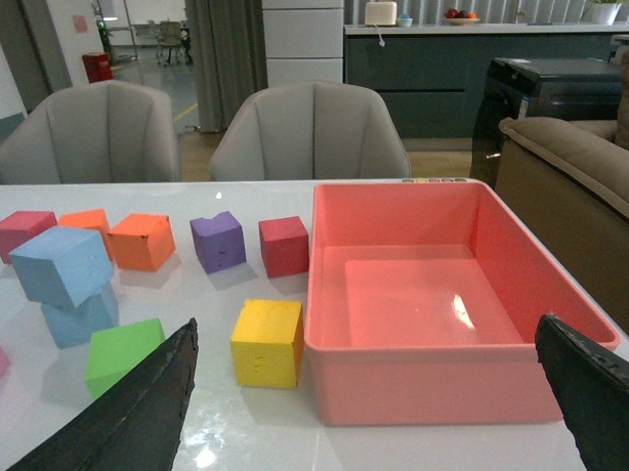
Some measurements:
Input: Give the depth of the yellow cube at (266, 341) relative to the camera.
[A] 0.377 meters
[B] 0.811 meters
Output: A
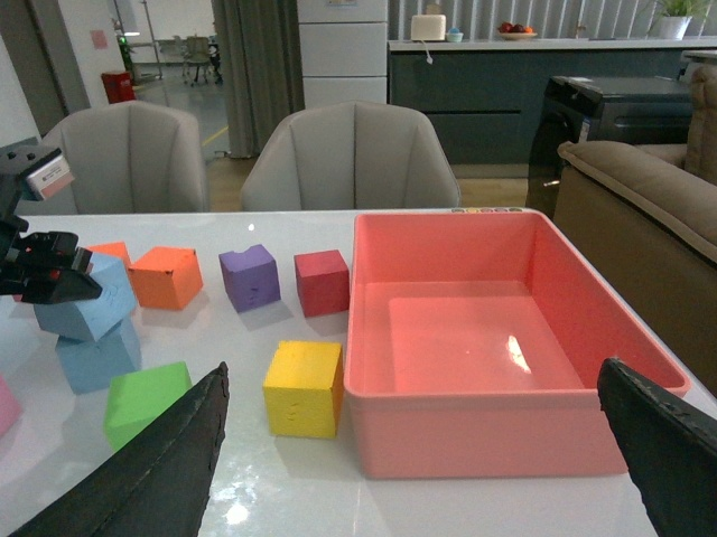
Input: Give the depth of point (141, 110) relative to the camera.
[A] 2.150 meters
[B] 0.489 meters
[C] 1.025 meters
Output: C
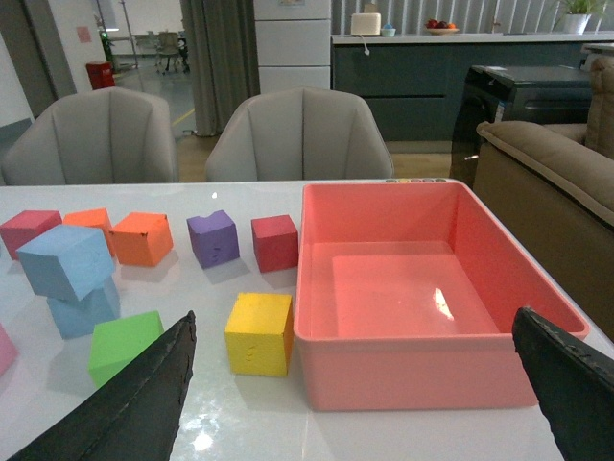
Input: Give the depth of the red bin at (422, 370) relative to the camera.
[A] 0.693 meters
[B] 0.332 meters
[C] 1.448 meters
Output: B
